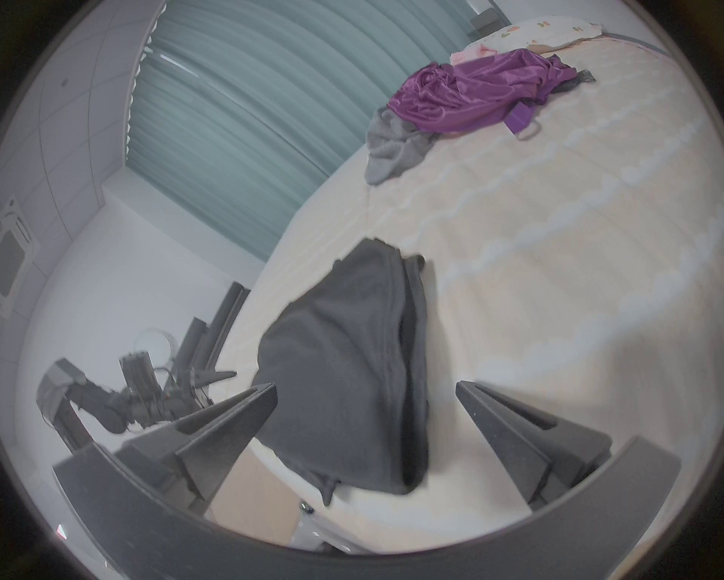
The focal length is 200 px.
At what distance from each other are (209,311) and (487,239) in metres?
2.721

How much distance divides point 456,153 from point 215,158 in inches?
88.10

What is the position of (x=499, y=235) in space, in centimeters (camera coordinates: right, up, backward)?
(10.3, 4.0, -12.4)

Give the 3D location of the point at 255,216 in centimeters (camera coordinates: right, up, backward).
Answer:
(-120.0, 83.2, -196.6)

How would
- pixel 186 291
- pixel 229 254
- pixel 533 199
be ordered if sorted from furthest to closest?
pixel 229 254 > pixel 186 291 > pixel 533 199

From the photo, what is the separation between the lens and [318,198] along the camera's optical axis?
1031 millimetres

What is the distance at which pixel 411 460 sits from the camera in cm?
8.6

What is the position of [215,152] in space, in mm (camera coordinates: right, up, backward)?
(-1388, 1313, -1346)

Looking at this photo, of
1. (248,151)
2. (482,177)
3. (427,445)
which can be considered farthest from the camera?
(248,151)

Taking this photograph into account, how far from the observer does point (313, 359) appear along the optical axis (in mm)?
172

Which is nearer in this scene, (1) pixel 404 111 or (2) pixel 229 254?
(1) pixel 404 111

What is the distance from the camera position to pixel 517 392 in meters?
0.074

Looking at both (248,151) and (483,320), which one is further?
(248,151)

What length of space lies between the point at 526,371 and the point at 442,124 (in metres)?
0.333

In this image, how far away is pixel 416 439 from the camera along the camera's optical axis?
91 millimetres

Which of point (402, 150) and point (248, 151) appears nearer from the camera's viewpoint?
point (402, 150)

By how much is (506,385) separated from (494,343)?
2.5 centimetres

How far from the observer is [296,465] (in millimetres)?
134

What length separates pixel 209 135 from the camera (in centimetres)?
120.6

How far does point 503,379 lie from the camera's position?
0.270 feet

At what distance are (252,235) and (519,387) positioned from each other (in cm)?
266.0

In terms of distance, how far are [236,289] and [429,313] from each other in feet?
8.801

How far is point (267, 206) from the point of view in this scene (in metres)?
1.851
